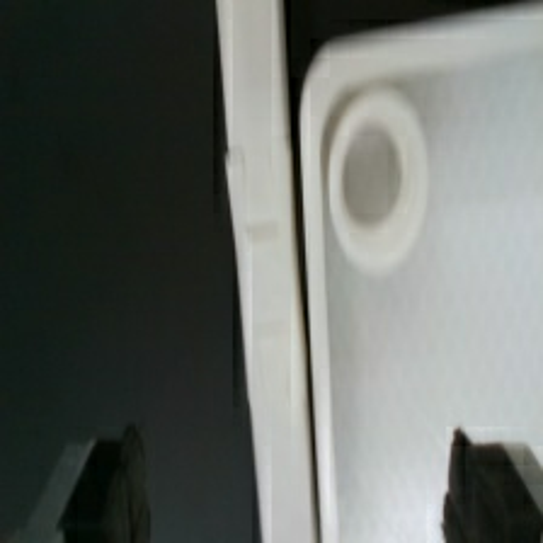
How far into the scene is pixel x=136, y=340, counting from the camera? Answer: 18.2 cm
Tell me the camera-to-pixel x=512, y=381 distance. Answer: 16.2 cm
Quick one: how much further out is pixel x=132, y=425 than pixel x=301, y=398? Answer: 4.0 cm
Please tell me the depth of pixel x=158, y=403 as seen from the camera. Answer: 18.4 cm
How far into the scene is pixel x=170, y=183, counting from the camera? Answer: 17.0 cm
